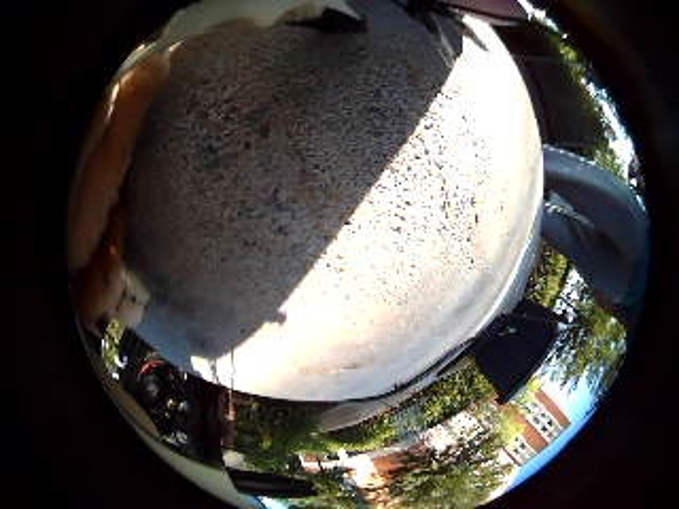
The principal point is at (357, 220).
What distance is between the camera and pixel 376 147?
2.42 inches

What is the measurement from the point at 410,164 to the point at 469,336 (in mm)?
369

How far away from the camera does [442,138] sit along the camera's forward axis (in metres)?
0.070

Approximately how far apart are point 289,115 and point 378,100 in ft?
0.121

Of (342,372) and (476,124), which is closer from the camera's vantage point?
(476,124)

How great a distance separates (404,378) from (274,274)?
0.302m

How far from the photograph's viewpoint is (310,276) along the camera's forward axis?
0.075 m

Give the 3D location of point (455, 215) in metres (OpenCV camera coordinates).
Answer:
(0.066, -0.013, 0.092)

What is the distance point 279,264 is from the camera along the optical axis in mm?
67

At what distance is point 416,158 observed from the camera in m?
0.069

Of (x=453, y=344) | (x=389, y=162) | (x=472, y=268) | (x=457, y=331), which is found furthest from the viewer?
(x=453, y=344)

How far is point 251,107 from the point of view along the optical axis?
0.040 m

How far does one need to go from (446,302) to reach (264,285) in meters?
0.151

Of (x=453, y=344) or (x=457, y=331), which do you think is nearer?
(x=457, y=331)

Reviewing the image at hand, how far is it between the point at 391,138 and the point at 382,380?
28.3 cm

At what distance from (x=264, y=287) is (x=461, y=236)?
0.128m

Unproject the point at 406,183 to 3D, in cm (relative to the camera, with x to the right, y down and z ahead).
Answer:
(2.5, -2.5, 7.3)

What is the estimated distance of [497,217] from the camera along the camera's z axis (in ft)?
0.385

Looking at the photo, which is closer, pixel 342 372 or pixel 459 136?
pixel 459 136

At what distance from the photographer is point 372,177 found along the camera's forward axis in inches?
2.60

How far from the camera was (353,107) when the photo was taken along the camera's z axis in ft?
0.170

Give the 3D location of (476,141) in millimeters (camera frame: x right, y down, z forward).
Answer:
(82, -63, 78)

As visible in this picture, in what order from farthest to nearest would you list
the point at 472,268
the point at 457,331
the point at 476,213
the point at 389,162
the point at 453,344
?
the point at 453,344
the point at 457,331
the point at 472,268
the point at 476,213
the point at 389,162
